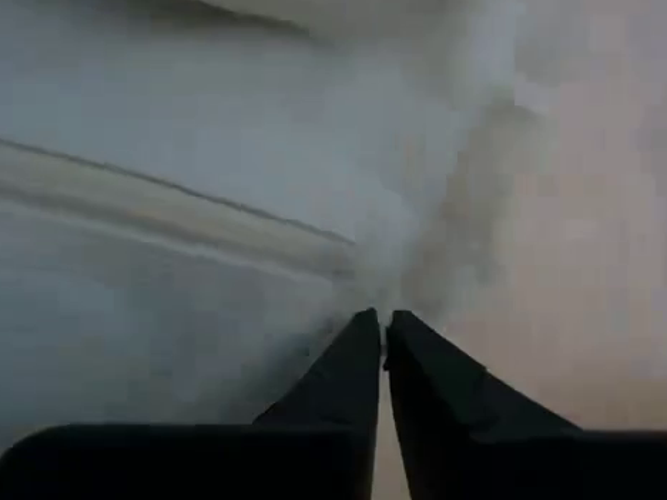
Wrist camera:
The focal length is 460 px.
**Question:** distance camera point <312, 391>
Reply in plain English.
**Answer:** Along the camera's viewing axis, point <312, 391> is 0.066 m out.

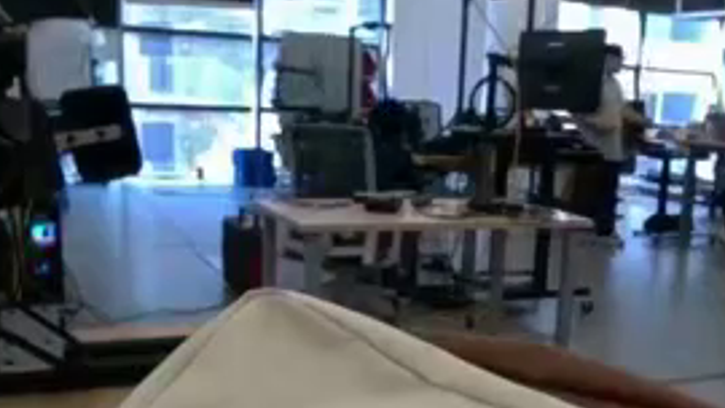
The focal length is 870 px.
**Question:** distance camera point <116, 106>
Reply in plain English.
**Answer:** Along the camera's viewing axis, point <116, 106> is 0.618 m out.

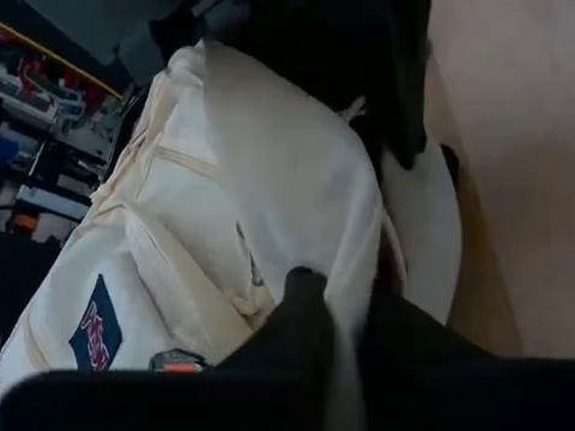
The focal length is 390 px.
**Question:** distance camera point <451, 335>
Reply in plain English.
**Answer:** Along the camera's viewing axis, point <451, 335> is 0.065 m out.

